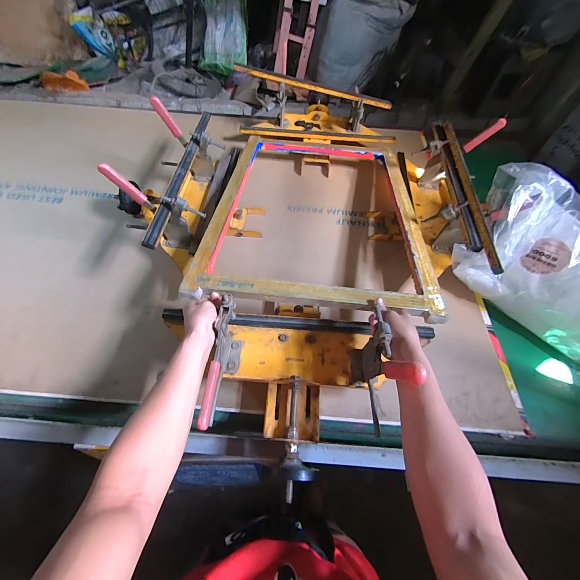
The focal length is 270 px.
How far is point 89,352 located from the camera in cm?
63.0

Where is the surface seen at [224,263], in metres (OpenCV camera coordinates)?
(-0.182, -0.074, 0.746)

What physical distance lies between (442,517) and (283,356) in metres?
0.343

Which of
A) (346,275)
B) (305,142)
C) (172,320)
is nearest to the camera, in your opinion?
(172,320)

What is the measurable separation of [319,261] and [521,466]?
0.644 meters

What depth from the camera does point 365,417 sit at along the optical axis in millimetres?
572

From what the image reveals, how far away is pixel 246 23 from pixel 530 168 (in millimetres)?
2049

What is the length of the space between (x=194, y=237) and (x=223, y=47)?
184.1cm

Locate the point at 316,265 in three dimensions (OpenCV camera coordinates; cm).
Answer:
(7.7, -7.3, 79.4)

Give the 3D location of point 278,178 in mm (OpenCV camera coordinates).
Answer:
(-43, -405, 983)

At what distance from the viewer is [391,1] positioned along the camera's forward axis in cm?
142.8

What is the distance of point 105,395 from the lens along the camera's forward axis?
59.6 cm

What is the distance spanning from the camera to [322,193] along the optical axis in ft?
3.177

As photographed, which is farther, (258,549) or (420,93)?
(420,93)

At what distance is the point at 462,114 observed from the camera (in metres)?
1.706

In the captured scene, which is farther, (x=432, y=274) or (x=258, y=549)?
(x=432, y=274)

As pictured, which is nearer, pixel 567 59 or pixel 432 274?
pixel 432 274

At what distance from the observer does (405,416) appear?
1.333ft

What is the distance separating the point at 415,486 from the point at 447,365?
364 mm

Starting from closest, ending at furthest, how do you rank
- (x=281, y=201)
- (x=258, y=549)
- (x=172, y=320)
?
(x=258, y=549) → (x=172, y=320) → (x=281, y=201)

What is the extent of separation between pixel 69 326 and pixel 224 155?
2.310 ft

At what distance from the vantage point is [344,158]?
1.035 m

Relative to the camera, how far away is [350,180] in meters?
1.009
